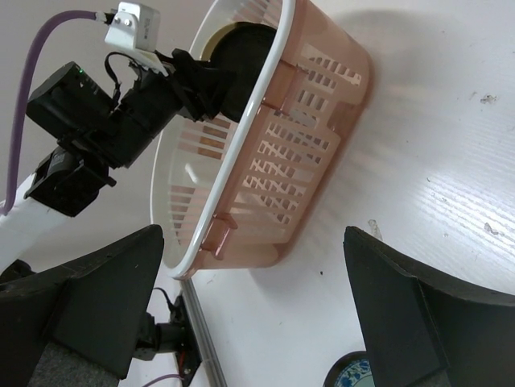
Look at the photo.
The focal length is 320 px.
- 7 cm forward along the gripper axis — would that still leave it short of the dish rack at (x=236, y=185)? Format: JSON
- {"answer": true}
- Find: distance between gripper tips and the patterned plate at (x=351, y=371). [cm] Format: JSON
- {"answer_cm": 27.5}
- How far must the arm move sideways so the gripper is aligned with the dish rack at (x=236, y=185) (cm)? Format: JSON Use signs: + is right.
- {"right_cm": -2.6}
